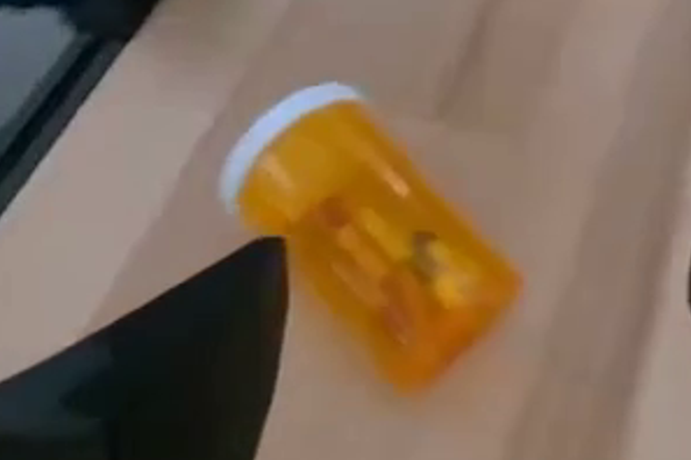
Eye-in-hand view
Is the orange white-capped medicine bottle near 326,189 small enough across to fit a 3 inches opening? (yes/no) yes
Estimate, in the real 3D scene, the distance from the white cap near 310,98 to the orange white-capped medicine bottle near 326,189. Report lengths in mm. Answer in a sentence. The white cap near 310,98 and the orange white-capped medicine bottle near 326,189 sit about 22 millimeters from each other.
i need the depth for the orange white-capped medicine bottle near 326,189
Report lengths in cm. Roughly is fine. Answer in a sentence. The range from the camera to the orange white-capped medicine bottle near 326,189 is 18 centimeters.
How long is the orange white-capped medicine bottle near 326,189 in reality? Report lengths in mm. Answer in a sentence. The length of the orange white-capped medicine bottle near 326,189 is about 74 millimeters.
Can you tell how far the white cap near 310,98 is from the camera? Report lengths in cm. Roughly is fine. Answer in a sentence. Looking through the camera, the white cap near 310,98 is about 18 centimeters away.
